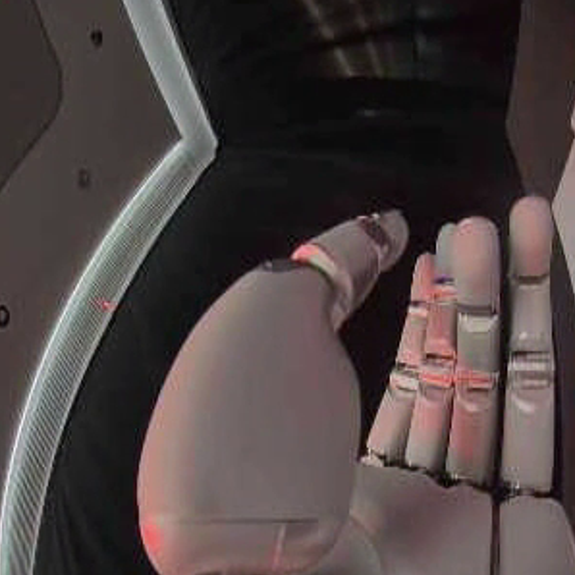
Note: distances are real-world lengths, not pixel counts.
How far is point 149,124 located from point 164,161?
0.173 meters

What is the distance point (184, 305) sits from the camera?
94.7cm

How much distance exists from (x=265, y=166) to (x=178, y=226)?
459 millimetres

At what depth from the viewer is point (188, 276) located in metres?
1.011

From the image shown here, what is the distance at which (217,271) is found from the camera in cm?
95.3

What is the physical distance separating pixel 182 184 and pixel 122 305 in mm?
560

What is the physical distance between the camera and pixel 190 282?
99.0cm

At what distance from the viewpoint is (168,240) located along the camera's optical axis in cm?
119.0

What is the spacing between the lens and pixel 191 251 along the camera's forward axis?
3.515 ft

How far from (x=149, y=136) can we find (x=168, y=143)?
0.352 ft

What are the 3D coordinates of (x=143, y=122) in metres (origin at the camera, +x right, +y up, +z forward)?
(-0.745, 0.651, 1.165)

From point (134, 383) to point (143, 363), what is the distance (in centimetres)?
6.9

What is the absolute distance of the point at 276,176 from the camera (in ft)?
3.509

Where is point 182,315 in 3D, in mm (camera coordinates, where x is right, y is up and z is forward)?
(-383, -75, 930)

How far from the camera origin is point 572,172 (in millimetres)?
192

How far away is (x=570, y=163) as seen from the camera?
195 millimetres

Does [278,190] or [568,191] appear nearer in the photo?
[568,191]

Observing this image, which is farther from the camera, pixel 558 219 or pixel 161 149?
pixel 161 149

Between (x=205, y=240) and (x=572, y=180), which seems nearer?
(x=572, y=180)

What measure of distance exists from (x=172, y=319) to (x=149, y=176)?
65.8cm

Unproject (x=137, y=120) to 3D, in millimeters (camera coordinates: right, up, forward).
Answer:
(-768, 653, 1144)
